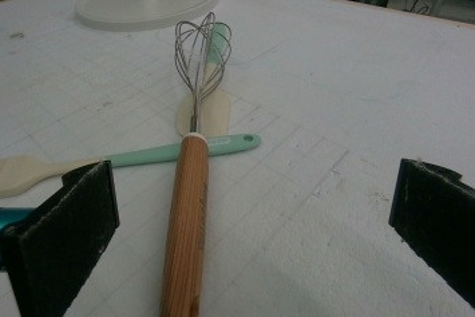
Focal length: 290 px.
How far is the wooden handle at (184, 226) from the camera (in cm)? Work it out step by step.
Physical span: about 1.7 cm
Endpoints: (169, 225), (203, 228)
Apparent span = sqrt((203 - 169)^2 + (228 - 225)^2) = 34 px
Distance = focal length * physical span / apparent span = 290 * 1.7 / 34 = 14.5 cm
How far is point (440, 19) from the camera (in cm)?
33.7
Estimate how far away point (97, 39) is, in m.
0.35
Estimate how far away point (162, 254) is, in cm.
15.1
